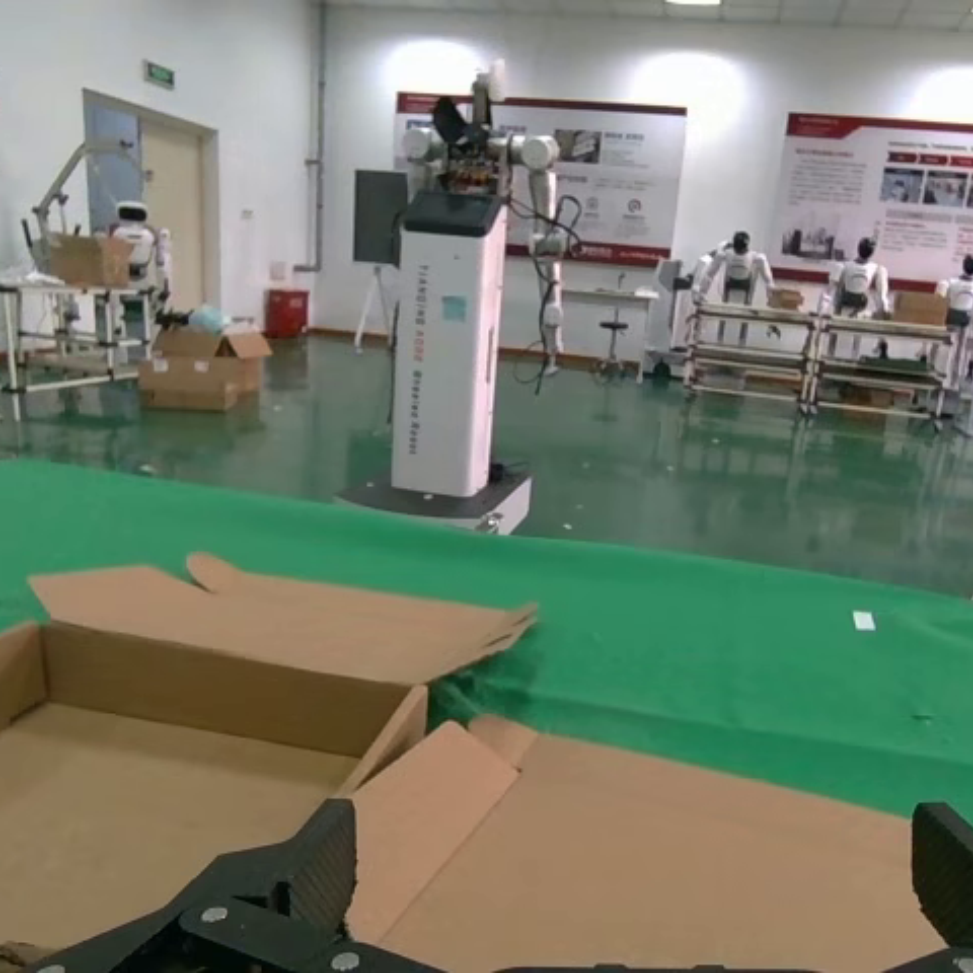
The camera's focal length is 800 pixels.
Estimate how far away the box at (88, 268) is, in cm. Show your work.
Actual size ≈ 29.4 cm
Endpoints: (87, 287), (90, 236)
Size in pixels = √((90 - 87)² + (287 - 236)²) = 51 px
Distance = focal length × actual size / size in pixels = 800 × 29.4 / 51 = 461.2 cm
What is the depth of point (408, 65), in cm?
659.1
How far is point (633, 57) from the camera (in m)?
6.29
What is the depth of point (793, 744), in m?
0.51
